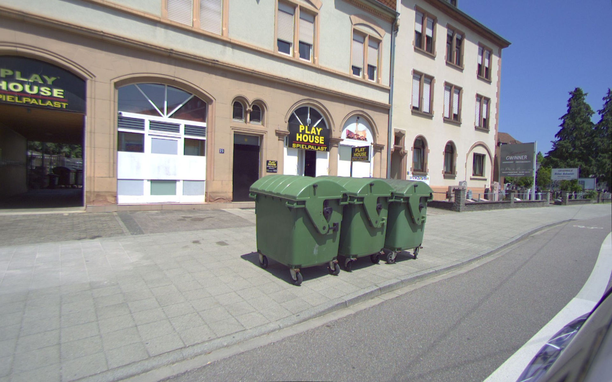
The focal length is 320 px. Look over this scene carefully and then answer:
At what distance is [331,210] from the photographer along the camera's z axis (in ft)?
14.6

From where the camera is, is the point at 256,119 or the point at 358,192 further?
the point at 256,119

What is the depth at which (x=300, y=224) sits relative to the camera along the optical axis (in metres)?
4.25

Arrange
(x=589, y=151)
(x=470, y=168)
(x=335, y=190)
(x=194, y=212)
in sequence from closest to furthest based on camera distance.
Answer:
(x=335, y=190) → (x=194, y=212) → (x=470, y=168) → (x=589, y=151)

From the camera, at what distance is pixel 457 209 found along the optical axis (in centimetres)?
1500

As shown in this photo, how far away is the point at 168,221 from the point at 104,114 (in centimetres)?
371

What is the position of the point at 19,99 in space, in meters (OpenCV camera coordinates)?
(-7.28, -2.18, 8.17)

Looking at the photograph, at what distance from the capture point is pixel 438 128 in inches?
735

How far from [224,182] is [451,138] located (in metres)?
14.8

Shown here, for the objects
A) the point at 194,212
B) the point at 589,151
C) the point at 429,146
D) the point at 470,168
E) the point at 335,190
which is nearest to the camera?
the point at 335,190

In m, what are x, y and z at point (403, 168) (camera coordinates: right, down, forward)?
(5.51, -1.01, 17.17)

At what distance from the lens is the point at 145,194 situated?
1044 centimetres

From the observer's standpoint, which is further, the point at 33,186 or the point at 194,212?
the point at 33,186

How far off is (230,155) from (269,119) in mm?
2092

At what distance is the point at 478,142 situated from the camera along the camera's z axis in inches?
844

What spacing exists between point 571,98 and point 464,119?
45.3 m

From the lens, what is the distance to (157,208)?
32.3 ft

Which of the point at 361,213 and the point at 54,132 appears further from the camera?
the point at 54,132

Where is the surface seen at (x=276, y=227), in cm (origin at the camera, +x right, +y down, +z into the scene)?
(-37, 57, 464)

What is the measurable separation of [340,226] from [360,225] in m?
0.38

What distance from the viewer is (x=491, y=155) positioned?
74.3ft

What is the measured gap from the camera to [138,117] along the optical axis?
32.2 feet

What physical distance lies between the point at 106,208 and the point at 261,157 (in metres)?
5.37
